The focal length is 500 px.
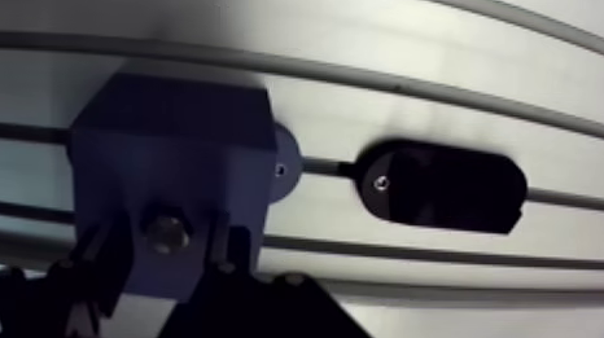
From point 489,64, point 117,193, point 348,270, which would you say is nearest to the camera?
point 117,193

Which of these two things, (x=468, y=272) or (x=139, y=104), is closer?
(x=139, y=104)

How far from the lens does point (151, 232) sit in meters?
0.178

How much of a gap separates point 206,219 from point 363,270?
0.457 ft

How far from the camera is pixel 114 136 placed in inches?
6.54

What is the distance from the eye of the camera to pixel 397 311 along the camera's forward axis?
0.299 metres

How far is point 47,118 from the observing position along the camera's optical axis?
22.8 centimetres

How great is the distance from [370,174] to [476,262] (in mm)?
110

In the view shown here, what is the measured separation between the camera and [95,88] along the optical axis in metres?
0.226

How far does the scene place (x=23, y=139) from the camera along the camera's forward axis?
0.233 m

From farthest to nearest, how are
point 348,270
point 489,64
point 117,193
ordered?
1. point 348,270
2. point 489,64
3. point 117,193

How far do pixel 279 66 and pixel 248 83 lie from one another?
0.057 feet

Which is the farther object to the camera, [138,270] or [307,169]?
[307,169]

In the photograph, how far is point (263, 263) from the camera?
11.18 inches

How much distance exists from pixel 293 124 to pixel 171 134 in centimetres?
8.5

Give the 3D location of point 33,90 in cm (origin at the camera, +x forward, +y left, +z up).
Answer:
(22.0, 13.3, 4.1)

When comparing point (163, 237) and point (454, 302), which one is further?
point (454, 302)

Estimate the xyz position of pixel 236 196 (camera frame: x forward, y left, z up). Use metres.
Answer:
(0.182, 0.024, -0.010)

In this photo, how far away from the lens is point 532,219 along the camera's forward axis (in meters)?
0.293

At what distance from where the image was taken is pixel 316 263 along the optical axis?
0.288m

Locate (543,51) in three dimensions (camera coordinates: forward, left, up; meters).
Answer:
(0.243, -0.133, 0.064)

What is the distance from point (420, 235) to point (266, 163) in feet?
0.469

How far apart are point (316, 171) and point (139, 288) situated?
113 millimetres
